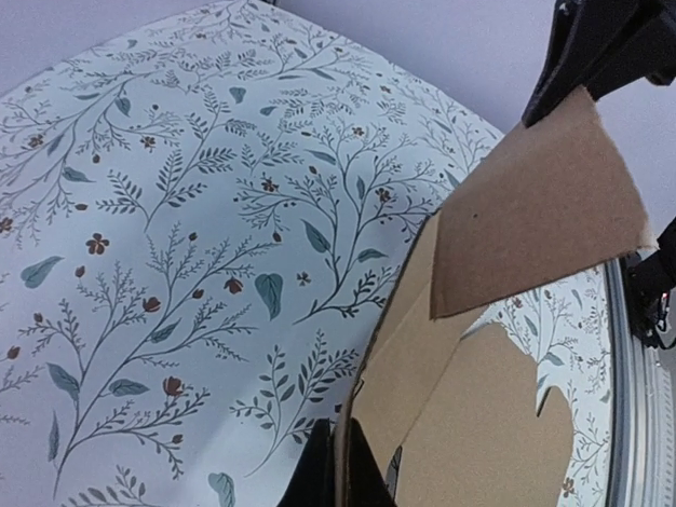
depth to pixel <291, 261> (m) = 0.262
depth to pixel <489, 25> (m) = 0.464
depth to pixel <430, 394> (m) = 0.229
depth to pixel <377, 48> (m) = 0.565
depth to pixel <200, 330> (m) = 0.211
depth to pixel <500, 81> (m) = 0.517
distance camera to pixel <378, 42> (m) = 0.559
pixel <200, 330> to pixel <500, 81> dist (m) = 0.568
